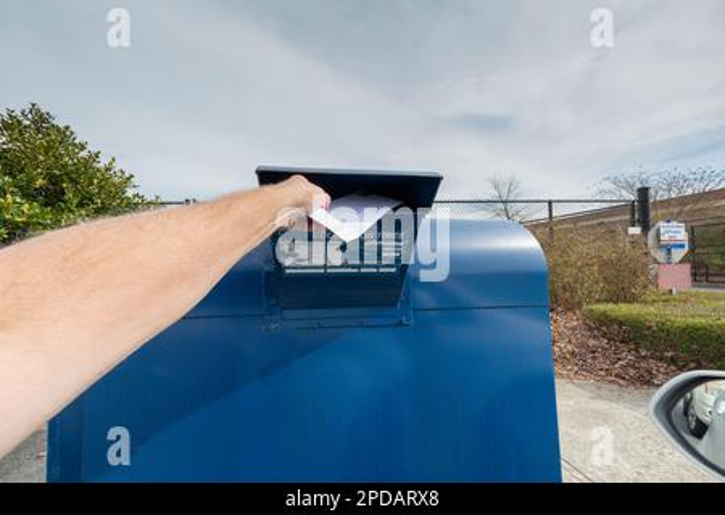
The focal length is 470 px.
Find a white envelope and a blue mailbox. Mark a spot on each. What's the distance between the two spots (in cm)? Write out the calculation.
White envelope: at (353, 214), depth ≈ 74.0 cm
Blue mailbox: at (339, 370), depth ≈ 85.2 cm
Gap across the image ≈ 27.3 cm
Depth gap = 85.2 - 74.0 = 11.2 cm
Total distance = √(gap across the image² + depth gap²) = √(27.3² + 11.2²) = 29.5 cm
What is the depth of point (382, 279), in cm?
85.8
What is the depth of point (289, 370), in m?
0.840
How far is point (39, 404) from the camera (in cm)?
39.0
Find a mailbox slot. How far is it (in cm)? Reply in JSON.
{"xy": [355, 258], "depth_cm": 83.2}
